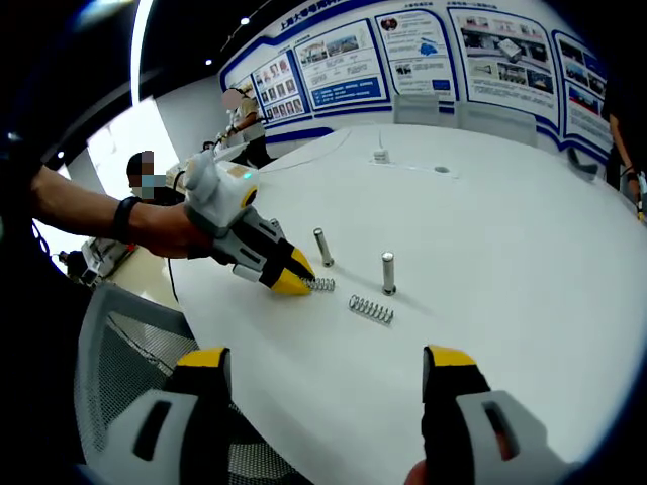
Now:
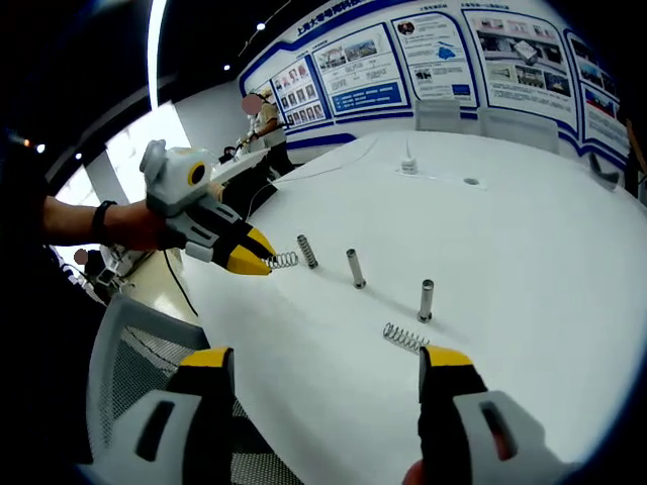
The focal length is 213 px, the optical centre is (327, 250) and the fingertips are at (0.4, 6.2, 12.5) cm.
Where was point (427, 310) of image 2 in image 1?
[390, 284]
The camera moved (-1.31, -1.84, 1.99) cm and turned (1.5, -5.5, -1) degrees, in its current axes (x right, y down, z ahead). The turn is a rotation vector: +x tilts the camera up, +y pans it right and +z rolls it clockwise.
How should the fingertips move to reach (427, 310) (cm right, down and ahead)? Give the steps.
In image 1: (390, 284)
Lens distortion: too large to triangulate
Depth ≈ 19.8 cm
Right of the camera ≈ 10.3 cm
Down from the camera ≈ 6.3 cm
Offset = (right, down, depth) - fingertips = (10.3, 6.3, 19.8) - (0.4, 6.2, 12.5) = (9.9, 0.1, 7.3) cm
Between the fingers? no
